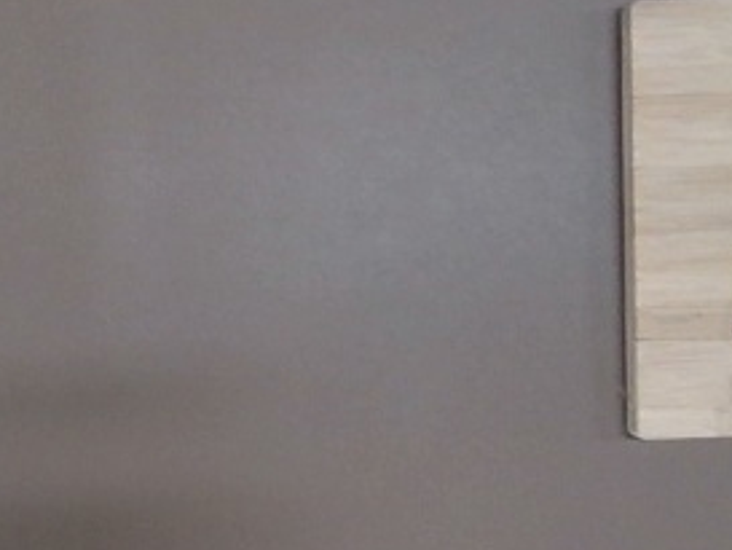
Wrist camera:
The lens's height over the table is 58 centimetres.
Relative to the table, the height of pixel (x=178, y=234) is 0 centimetres.
